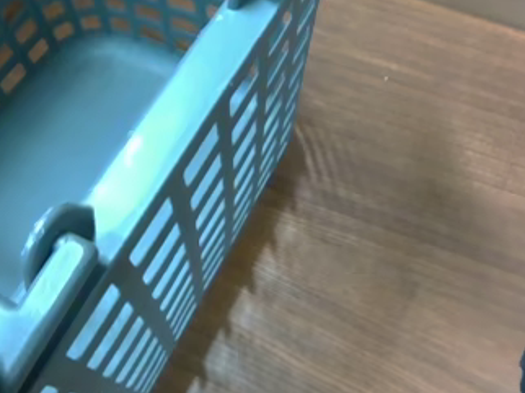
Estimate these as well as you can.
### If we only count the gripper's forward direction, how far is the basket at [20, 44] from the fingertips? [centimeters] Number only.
37.5

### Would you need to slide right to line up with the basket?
No.

